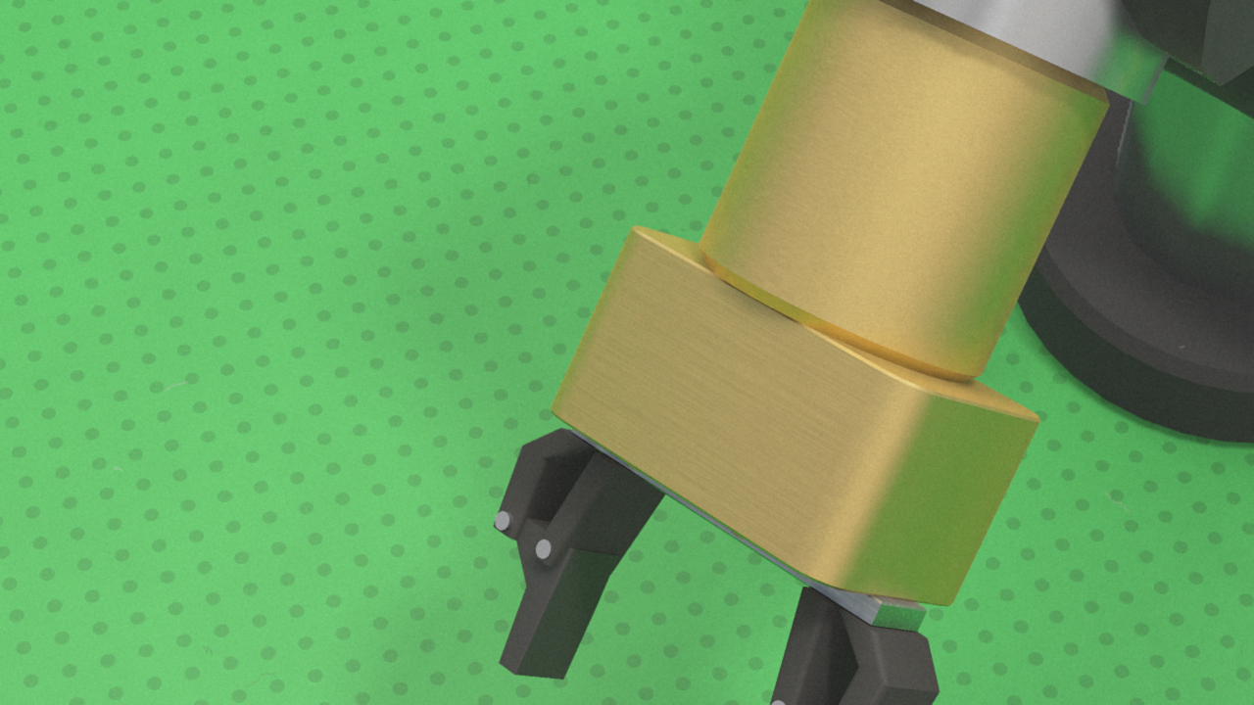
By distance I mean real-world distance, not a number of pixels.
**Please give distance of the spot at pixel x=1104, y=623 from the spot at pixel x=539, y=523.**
230 mm

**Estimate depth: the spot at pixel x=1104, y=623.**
834 mm

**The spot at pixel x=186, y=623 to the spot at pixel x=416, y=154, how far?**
186 mm

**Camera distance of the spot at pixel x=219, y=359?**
883 mm

